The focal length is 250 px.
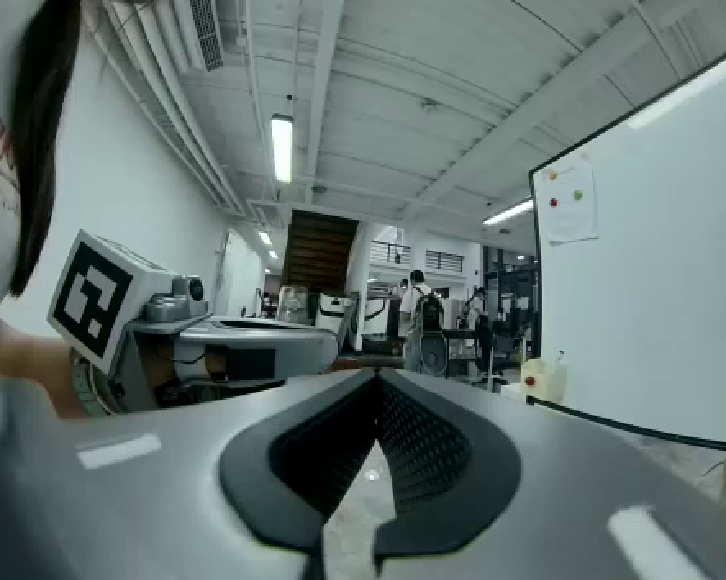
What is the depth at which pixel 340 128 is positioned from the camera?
2.212 metres

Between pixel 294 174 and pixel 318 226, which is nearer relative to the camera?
pixel 294 174

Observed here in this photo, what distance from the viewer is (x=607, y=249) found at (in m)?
0.503

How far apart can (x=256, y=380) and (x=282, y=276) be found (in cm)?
523.6

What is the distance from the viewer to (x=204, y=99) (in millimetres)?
1774

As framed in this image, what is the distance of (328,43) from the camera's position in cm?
108.9

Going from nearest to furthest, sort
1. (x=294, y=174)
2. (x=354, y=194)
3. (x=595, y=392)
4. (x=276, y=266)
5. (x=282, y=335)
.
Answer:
(x=282, y=335) < (x=595, y=392) < (x=294, y=174) < (x=354, y=194) < (x=276, y=266)

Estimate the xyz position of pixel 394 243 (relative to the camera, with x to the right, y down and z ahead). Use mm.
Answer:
(547, -823, 4273)

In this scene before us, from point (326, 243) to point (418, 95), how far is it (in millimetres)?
3414

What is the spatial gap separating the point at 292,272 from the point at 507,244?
14.049 ft

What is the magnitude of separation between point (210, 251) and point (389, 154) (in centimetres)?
340.5

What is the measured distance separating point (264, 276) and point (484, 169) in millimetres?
4774

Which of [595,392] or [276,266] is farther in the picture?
[276,266]

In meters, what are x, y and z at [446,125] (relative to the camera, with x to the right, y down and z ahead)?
(0.781, -1.554, 1.944)

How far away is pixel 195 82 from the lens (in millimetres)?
1559

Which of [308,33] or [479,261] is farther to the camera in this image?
[479,261]

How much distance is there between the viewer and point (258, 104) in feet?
5.379

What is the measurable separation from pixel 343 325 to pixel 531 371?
3.835 metres

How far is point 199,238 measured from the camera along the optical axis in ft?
11.357

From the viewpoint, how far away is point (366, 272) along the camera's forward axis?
4.200 meters

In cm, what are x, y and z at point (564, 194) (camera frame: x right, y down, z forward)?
(68.0, -30.8, 63.7)

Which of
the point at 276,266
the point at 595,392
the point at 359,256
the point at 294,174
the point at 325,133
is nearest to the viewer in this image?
the point at 595,392

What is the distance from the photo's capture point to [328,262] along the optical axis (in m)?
4.982
